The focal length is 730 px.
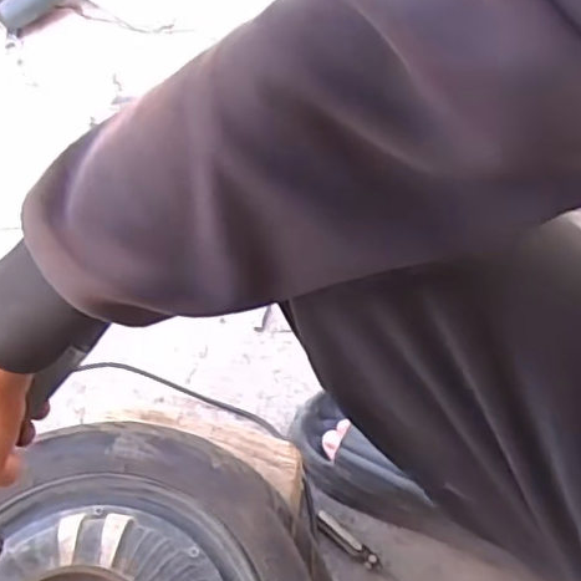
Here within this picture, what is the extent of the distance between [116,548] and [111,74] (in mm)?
728

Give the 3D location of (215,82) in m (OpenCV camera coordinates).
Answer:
(-0.029, -0.080, 0.280)

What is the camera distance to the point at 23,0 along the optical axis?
1063 mm

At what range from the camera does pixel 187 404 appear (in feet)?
2.51

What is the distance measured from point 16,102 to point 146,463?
679 mm

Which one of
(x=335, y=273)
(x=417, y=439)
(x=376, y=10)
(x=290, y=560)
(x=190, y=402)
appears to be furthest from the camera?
(x=190, y=402)

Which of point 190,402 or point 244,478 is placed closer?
point 244,478

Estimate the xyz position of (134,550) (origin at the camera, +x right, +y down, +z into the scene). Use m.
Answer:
(-0.113, 0.188, 0.521)

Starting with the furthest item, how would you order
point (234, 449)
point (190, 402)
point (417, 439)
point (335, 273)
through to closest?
1. point (190, 402)
2. point (234, 449)
3. point (417, 439)
4. point (335, 273)

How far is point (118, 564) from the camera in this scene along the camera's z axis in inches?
20.00

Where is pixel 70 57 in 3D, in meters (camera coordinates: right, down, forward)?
(-0.328, -0.346, 1.069)

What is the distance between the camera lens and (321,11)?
261mm

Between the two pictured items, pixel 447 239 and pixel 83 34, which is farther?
pixel 83 34

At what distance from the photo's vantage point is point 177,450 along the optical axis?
0.56 metres

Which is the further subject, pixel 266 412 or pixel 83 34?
pixel 83 34

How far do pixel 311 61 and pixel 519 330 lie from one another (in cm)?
17.5

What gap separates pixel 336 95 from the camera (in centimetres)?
26.9

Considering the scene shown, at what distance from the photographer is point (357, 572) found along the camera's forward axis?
0.67m

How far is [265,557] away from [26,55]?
2.811ft

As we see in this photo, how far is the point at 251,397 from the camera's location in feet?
2.54

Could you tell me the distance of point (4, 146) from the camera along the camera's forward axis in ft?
3.21

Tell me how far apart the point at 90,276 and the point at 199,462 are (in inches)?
11.00

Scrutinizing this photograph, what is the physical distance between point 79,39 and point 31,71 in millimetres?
91
